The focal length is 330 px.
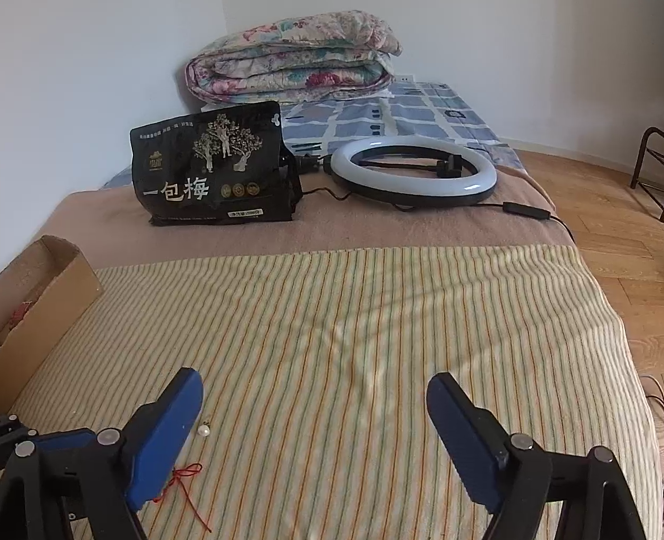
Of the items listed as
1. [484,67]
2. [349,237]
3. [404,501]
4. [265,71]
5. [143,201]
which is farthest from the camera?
[484,67]

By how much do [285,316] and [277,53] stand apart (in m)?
1.000

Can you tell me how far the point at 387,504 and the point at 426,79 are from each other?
158.2 centimetres

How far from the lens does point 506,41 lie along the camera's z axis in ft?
3.490

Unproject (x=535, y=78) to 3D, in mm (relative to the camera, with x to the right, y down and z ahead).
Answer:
(998, -929, 1143)

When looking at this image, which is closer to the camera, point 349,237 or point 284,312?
point 284,312

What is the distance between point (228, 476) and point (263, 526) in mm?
42

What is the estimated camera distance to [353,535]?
0.466ft

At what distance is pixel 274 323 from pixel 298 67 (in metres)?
0.988

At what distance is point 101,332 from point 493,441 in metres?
0.354

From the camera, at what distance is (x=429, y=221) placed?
37.1cm

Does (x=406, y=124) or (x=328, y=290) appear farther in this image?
(x=406, y=124)

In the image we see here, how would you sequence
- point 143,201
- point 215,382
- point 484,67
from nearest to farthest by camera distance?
point 215,382
point 143,201
point 484,67

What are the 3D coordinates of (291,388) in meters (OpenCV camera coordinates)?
(-0.029, 0.086, 0.224)

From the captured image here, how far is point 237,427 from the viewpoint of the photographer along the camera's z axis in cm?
20.0

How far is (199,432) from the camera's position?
0.195m

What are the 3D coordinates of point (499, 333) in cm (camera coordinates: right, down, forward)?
(13.7, 5.0, 23.7)

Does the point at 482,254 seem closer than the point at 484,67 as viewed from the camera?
Yes

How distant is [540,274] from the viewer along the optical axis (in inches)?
10.95

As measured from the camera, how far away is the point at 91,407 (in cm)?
20.9

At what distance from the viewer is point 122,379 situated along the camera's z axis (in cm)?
23.2

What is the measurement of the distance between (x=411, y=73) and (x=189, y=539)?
1638mm

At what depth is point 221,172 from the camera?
377 millimetres
